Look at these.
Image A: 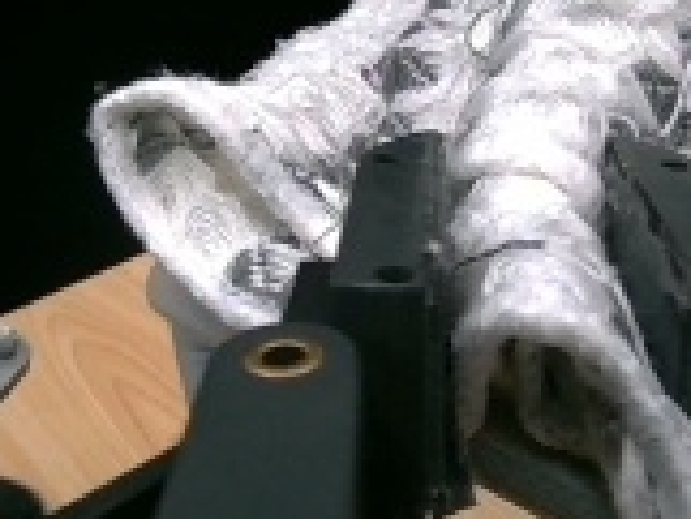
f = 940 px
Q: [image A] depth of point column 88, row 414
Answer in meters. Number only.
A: 0.407
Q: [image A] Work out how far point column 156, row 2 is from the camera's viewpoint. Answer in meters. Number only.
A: 1.088
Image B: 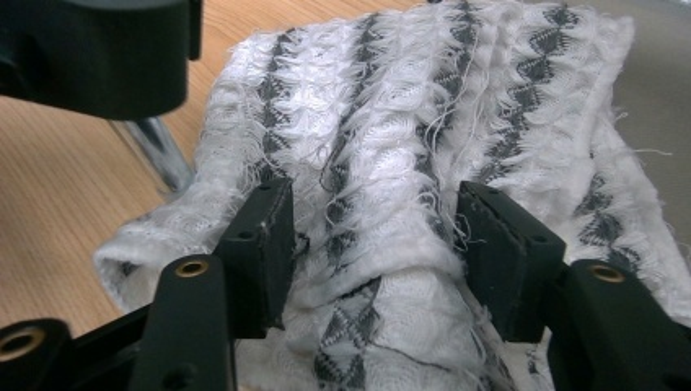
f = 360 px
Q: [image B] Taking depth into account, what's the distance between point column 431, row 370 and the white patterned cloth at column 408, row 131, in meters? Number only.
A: 0.057
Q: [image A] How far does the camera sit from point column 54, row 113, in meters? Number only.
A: 1.060
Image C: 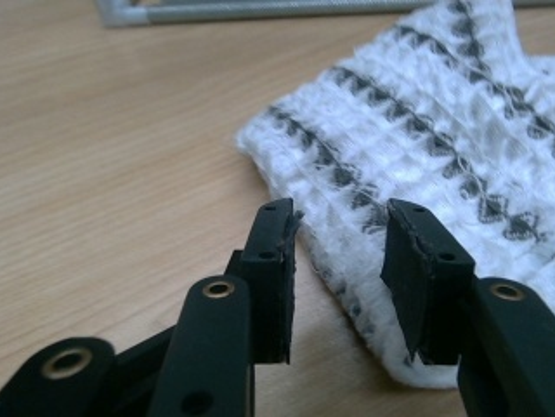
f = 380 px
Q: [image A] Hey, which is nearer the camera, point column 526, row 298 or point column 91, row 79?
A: point column 526, row 298
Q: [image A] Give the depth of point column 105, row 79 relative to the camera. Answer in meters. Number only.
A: 1.083
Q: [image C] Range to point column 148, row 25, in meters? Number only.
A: 0.269
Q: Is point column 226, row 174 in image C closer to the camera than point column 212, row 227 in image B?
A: no
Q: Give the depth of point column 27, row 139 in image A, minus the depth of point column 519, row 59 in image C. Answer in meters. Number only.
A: 0.889
